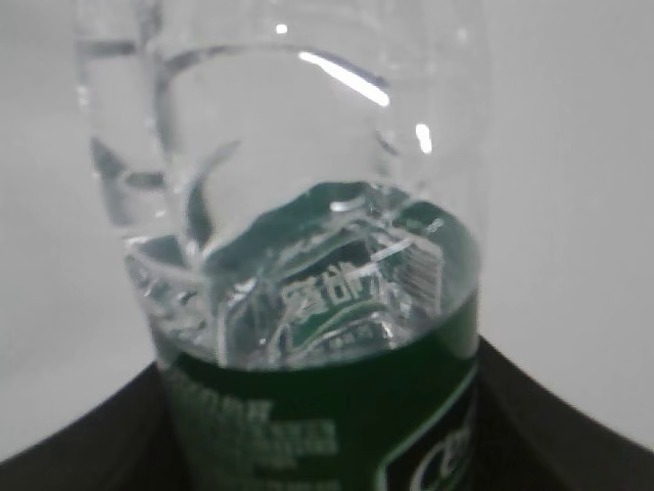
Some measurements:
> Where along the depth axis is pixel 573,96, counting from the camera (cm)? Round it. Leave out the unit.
35
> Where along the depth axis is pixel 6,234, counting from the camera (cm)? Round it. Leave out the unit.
26
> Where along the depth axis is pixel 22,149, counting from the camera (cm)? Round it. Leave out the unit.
26
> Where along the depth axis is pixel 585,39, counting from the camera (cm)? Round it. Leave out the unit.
35
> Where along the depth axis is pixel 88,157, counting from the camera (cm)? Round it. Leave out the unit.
30
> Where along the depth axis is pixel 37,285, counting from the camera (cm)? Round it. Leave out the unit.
27
